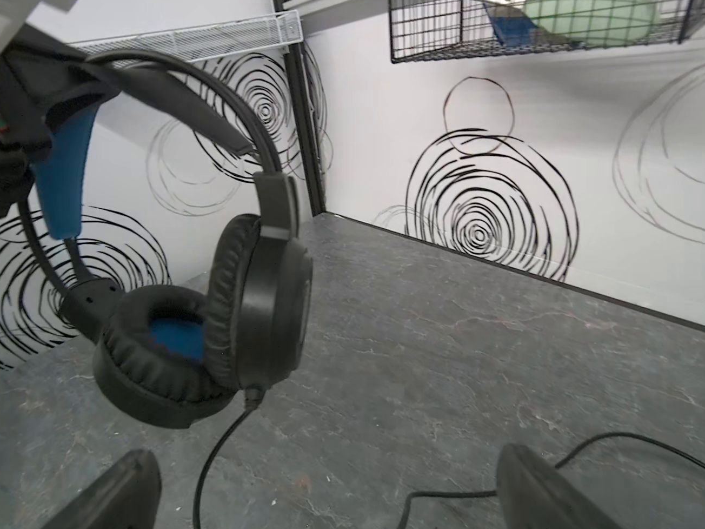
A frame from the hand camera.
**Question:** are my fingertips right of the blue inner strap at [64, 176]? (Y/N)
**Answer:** Y

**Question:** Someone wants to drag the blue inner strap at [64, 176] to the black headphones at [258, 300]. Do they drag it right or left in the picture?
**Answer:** right

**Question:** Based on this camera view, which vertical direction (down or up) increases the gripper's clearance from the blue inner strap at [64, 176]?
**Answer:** down

